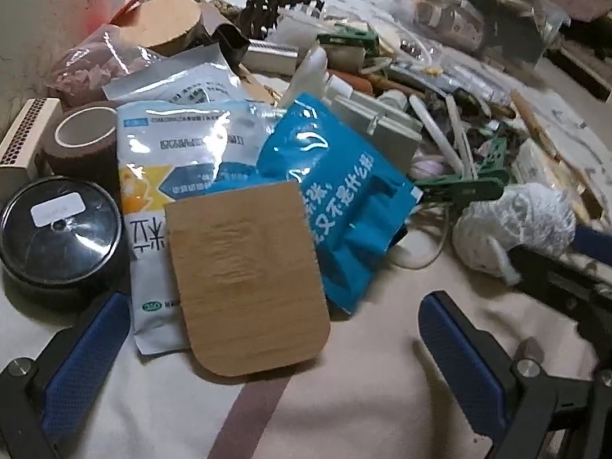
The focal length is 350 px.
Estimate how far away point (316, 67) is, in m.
0.19
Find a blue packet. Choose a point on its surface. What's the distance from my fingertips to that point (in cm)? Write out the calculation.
Where the fingertips would meet: at (270, 285), depth ~ 13.1 cm
Blue packet: at (358, 199), depth ~ 12.1 cm
Ahead = object depth - fingertip depth = 12.1 - 13.1 = -1.0 cm
Right of the fingertips ~ 3.1 cm
Down from the fingertips ~ -3.3 cm
Straight-line distance = sqrt(ahead**2 + right**2 + down**2) = sqrt((-1.0)**2 + 3.1**2 + (-3.3)**2) = 4.6 cm
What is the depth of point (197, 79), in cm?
16.1
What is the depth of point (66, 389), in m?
0.06
